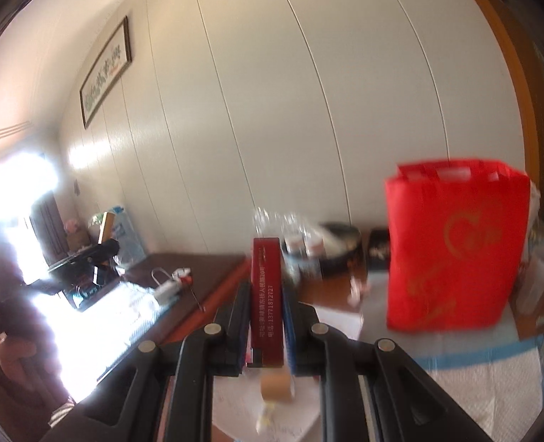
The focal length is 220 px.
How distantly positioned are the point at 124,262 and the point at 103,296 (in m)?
0.507

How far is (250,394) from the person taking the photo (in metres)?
0.301

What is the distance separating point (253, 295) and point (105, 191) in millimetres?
2132

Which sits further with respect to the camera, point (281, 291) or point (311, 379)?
point (311, 379)

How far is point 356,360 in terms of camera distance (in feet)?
0.203

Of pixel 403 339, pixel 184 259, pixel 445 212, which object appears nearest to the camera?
pixel 445 212

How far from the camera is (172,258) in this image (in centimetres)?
121.8

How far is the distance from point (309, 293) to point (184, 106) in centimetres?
95.8

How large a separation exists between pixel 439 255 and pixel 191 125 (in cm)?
103.0

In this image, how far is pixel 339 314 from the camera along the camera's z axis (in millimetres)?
403

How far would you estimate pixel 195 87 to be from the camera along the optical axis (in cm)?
81.8

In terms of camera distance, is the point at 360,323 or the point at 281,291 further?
the point at 360,323

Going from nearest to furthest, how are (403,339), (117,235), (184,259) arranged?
(403,339) < (184,259) < (117,235)

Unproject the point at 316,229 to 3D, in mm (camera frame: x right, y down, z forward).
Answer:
(140, 27, 690)

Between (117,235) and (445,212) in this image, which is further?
(117,235)

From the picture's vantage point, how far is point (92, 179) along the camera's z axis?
1.662 metres

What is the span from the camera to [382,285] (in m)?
0.483

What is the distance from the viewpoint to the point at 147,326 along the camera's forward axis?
637 millimetres

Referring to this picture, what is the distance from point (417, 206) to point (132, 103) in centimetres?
150.2

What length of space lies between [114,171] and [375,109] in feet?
5.749

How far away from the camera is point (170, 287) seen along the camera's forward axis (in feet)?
2.658

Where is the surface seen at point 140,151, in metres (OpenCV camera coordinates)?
(-0.813, -0.443, 1.140)

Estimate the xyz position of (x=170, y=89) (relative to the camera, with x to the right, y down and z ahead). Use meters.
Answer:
(-0.504, -0.667, 0.875)
